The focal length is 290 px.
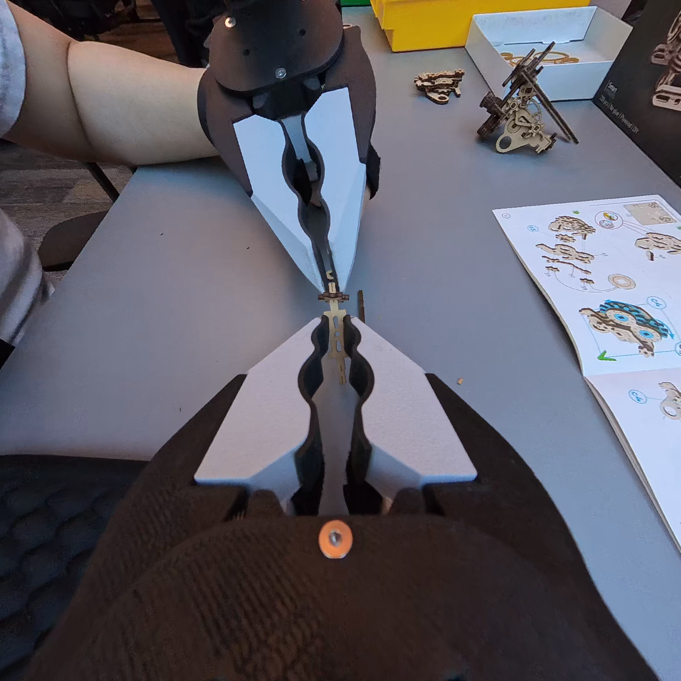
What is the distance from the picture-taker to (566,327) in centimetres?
17.7

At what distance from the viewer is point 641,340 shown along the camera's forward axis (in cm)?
16.9

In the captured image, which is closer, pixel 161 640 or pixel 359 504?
pixel 161 640

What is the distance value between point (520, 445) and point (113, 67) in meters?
0.427

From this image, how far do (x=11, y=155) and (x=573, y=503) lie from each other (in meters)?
2.894

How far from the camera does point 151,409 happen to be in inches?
6.63

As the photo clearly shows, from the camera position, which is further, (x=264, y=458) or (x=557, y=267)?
(x=557, y=267)

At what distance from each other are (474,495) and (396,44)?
0.588 meters

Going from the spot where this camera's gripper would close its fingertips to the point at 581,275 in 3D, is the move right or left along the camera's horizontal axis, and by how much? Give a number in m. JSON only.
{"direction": "right", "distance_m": 0.167}

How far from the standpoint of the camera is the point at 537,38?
41.2 cm

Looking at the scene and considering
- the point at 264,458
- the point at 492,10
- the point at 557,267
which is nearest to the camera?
the point at 264,458

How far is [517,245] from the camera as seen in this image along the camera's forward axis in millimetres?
219

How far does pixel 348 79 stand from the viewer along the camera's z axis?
5.75 inches

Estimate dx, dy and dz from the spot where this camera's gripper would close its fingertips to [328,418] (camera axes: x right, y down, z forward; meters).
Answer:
(-0.005, 0.057, 0.008)

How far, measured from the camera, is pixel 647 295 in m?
0.184

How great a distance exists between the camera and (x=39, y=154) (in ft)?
5.654

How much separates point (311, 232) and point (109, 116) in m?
0.221

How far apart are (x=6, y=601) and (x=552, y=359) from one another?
0.926 ft

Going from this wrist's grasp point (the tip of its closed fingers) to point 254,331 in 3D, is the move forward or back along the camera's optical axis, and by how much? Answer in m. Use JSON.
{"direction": "forward", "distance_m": 0.040}

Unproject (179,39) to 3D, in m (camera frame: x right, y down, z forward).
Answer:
(-0.492, -0.920, 0.872)

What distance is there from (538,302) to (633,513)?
0.402 feet

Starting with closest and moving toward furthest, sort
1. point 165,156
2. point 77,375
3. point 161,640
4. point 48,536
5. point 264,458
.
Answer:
1. point 161,640
2. point 264,458
3. point 48,536
4. point 77,375
5. point 165,156

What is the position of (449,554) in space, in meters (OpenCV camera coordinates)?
(0.018, 0.036, 0.048)

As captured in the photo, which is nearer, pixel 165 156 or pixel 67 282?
pixel 67 282

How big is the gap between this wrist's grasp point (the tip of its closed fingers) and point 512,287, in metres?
0.134

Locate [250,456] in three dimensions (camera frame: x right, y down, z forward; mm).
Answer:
(-21, 28, 68)

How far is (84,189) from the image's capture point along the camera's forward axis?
1.520 metres
